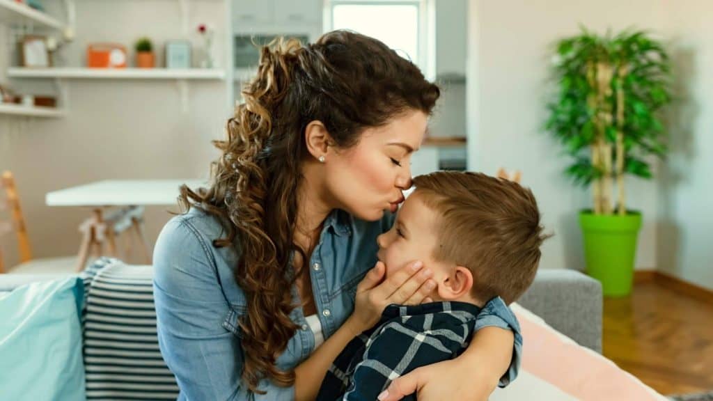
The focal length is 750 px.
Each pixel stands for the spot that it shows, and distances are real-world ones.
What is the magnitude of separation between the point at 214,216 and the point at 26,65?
4266 mm

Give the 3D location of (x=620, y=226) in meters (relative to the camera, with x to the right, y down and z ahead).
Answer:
(1.69, 0.17, 4.79)

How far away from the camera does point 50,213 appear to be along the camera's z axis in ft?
17.3

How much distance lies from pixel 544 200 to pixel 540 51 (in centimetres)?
106

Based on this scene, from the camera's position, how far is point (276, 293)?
1242 millimetres

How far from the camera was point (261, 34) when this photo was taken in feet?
19.9

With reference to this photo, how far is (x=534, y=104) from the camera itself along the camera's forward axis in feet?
17.5

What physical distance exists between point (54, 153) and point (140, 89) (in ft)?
2.45

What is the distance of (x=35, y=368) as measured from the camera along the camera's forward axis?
57.1 inches

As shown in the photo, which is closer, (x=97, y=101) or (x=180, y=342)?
(x=180, y=342)

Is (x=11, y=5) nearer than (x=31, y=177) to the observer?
Yes

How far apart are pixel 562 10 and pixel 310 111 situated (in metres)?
4.52

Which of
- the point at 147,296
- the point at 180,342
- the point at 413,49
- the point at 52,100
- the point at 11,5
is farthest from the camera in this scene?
the point at 413,49

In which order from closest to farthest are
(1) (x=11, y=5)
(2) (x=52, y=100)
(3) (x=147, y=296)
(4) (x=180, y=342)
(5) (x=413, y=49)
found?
(4) (x=180, y=342), (3) (x=147, y=296), (1) (x=11, y=5), (2) (x=52, y=100), (5) (x=413, y=49)

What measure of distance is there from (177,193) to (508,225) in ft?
8.43

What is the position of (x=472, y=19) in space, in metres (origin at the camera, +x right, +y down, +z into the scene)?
(0.82, -1.29, 5.32)

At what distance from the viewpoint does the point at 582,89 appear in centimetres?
477

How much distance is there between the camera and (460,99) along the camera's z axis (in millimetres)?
6902

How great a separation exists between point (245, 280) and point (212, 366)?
150mm

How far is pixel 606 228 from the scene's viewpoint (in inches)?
190

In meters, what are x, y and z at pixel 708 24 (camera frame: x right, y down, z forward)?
(2.17, -1.08, 4.61)

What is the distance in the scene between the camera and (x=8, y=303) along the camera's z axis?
1513mm
